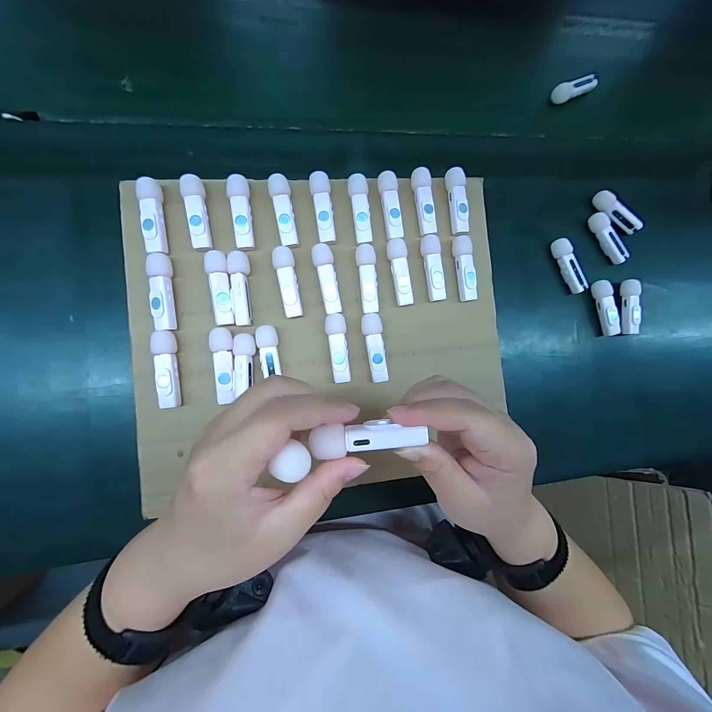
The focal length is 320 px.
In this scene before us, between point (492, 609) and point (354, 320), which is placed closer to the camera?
point (492, 609)

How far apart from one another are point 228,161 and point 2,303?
24.0 centimetres

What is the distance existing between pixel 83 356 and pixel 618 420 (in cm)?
57.4

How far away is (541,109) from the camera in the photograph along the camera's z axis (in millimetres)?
406

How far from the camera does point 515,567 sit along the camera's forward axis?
0.238 metres

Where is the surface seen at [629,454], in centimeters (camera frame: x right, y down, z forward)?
(32.7, 11.8, 38.0)

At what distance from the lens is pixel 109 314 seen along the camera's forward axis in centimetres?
29.7

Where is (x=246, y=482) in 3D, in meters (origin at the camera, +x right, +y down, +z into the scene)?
(-0.050, 0.057, 0.144)

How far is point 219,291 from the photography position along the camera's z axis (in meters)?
0.277

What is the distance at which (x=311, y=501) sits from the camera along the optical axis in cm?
16.2

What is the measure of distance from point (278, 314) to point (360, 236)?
0.356 ft

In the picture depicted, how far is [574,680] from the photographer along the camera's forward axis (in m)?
0.175

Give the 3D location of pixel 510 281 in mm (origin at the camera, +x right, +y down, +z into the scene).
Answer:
(178, -86, 366)

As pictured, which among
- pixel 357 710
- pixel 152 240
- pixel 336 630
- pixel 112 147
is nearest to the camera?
pixel 357 710

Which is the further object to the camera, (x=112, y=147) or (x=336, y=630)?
(x=112, y=147)

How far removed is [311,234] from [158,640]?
1.038ft

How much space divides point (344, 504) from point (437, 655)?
0.136 metres

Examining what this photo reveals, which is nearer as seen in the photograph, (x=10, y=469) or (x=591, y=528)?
(x=10, y=469)

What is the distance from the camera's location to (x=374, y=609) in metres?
0.216

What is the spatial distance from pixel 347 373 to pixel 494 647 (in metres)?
0.212

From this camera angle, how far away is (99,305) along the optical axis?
29.6 cm

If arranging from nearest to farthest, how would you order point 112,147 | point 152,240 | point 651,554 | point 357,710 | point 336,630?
1. point 357,710
2. point 336,630
3. point 152,240
4. point 112,147
5. point 651,554

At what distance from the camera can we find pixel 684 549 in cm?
44.8
